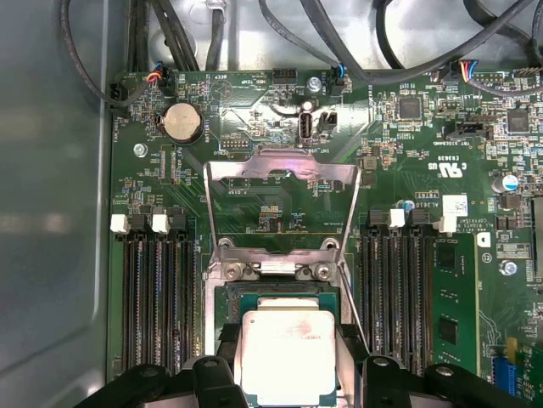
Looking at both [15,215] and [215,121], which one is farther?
[215,121]

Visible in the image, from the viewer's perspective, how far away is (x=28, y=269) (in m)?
0.12

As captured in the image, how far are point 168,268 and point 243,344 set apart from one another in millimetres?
56

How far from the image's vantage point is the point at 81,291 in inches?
6.28

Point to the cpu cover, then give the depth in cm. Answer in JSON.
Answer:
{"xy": [284, 161], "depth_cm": 17.8}

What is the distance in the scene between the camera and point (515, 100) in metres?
0.18

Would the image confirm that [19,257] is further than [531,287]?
No

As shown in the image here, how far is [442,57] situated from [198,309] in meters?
0.18

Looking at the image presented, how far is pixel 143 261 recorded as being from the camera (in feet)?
0.58

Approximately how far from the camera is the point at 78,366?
0.512 feet

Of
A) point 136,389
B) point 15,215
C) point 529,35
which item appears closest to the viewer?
point 136,389

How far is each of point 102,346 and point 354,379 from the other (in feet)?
0.43

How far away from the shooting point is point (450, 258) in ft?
0.51

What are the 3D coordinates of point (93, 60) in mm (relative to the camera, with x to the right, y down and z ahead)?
(-89, -75, 170)

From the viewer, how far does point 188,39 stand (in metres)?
0.20

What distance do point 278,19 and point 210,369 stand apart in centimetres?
19.0

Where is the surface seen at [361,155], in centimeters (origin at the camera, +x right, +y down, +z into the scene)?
(4.9, -2.8, 18.0)

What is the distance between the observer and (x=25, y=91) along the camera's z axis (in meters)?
0.12
